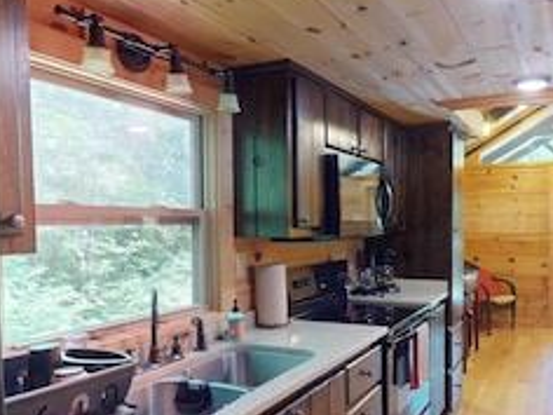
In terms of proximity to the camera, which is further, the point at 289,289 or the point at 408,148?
the point at 408,148

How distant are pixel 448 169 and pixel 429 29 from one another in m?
2.14

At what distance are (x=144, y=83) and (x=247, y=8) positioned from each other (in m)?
0.54

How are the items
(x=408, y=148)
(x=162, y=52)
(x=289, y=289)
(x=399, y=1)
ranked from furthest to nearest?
1. (x=408, y=148)
2. (x=289, y=289)
3. (x=162, y=52)
4. (x=399, y=1)

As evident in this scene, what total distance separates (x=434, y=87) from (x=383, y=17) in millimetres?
1129

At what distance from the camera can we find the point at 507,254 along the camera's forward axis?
624 cm

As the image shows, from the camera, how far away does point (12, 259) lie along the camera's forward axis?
1.75m

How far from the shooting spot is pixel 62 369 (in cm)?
155

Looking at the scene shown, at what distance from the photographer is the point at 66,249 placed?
1898 mm

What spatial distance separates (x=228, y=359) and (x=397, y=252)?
7.49ft

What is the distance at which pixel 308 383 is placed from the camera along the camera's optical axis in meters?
1.76

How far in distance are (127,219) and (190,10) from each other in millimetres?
829

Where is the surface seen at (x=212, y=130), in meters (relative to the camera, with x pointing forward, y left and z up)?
(2.53, 0.26, 0.36)

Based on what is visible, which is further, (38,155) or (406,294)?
(406,294)

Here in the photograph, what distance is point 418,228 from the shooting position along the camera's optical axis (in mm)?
4015

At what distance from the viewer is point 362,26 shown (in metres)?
1.99

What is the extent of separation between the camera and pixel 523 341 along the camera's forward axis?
5383 millimetres

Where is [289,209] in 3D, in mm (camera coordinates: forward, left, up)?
(2466, -107, -22)

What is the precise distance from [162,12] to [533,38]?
4.85 feet

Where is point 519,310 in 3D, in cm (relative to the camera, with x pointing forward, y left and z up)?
(607, -333, -140)

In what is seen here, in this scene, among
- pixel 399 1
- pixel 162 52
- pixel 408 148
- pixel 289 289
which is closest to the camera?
pixel 399 1

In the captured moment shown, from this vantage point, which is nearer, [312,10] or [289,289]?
[312,10]

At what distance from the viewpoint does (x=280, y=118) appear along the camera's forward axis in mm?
2507
